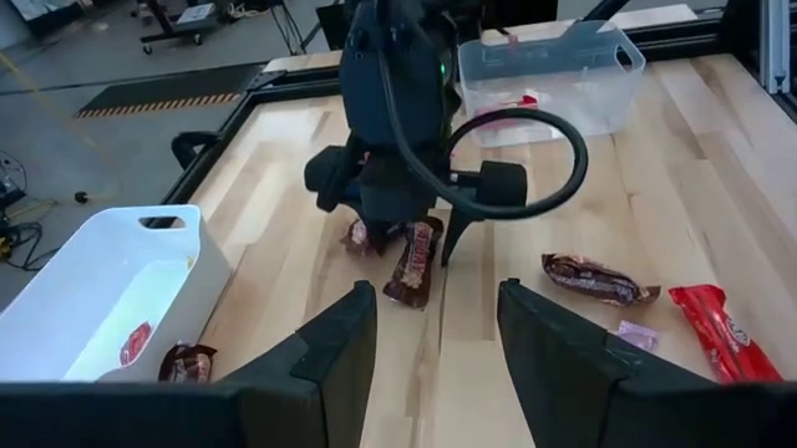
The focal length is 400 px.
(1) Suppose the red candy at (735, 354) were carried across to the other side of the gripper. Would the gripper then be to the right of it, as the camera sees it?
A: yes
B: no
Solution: A: yes
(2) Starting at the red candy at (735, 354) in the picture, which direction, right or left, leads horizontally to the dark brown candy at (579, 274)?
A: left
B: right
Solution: A: left
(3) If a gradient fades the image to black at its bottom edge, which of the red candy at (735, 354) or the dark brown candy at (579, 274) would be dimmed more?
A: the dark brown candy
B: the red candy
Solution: B: the red candy
